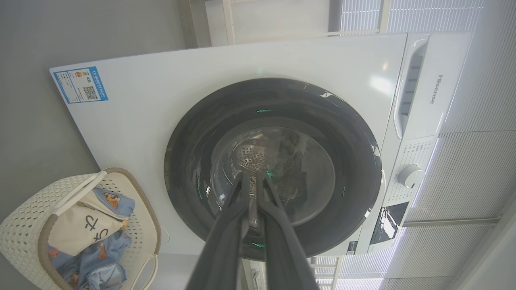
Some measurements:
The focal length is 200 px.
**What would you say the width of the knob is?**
About 0.054 metres, judging by the image.

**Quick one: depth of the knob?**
Estimated at 0.468 metres.

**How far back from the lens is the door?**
Depth: 0.393 metres.

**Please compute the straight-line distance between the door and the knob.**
Somewhere around 0.232 metres.

